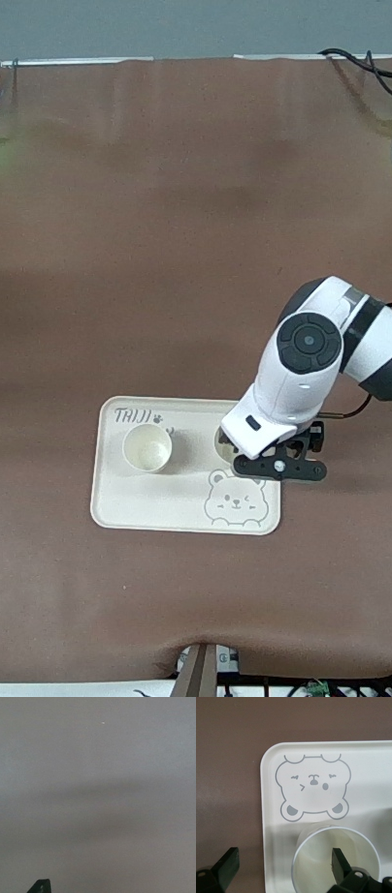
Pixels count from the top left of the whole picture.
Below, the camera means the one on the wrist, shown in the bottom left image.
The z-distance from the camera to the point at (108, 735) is 56.1 cm.
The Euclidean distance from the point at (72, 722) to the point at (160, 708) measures 20.0 cm.
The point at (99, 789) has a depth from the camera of 58.0 cm.
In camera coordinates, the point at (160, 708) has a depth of 53.0 cm.
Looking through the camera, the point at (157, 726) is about 53.6 cm away.
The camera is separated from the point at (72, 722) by 57.4 cm.
